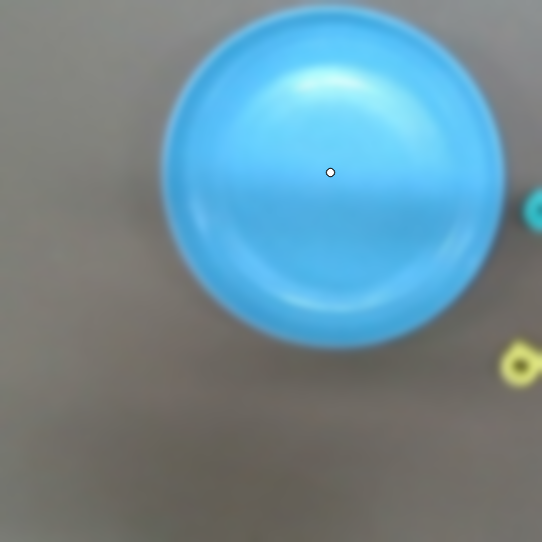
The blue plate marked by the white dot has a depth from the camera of 17.9 inches.
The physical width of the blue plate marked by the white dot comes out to 7.9 inches.
